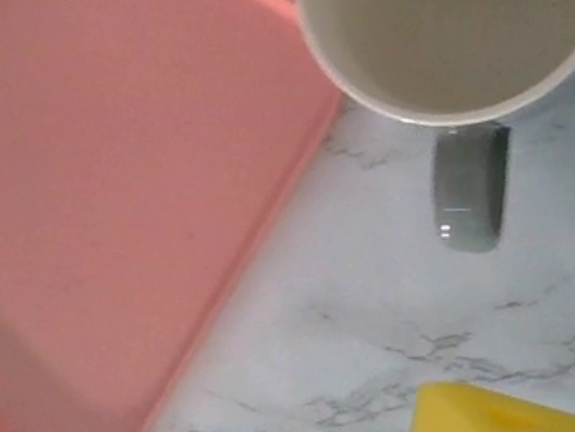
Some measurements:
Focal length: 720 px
The camera sees the grey handle located at x=469, y=189 at a depth of 199 mm.
The picture puts the surface at x=2, y=147 at a depth of 363 mm.
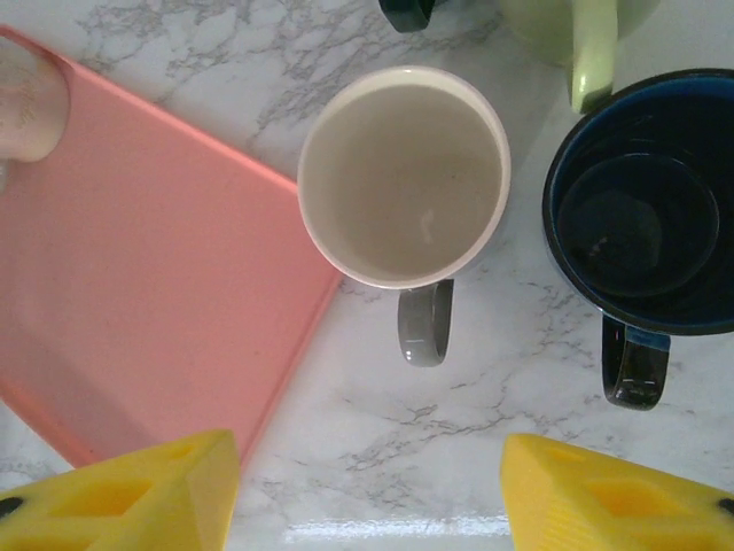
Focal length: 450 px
The camera sees the marble table located at x=401, y=532 at a depth of 270 mm.
The picture puts the surface at x=361, y=183 at a depth of 213 mm.
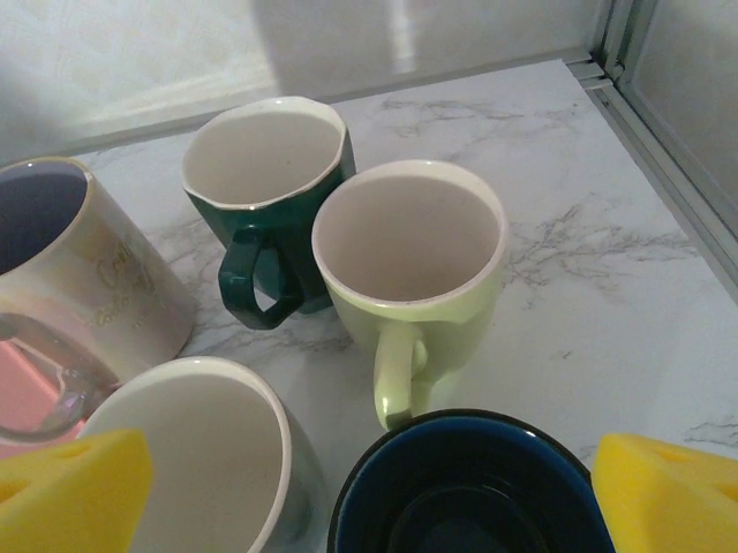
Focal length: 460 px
The camera sees the surface at x=278, y=356 at a depth of 280 mm.
The picture puts the white mug located at x=190, y=462 at a depth of 199 mm.
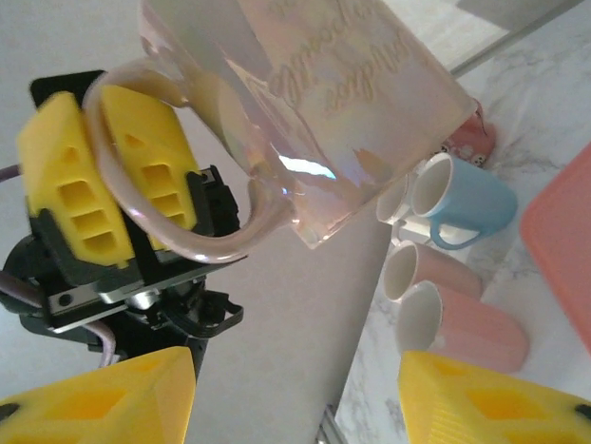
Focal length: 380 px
The camera sees the handle located at x=185, y=234 at a depth of 127 mm.
The picture puts the blue mug located at x=466, y=196 at a depth of 431 mm.
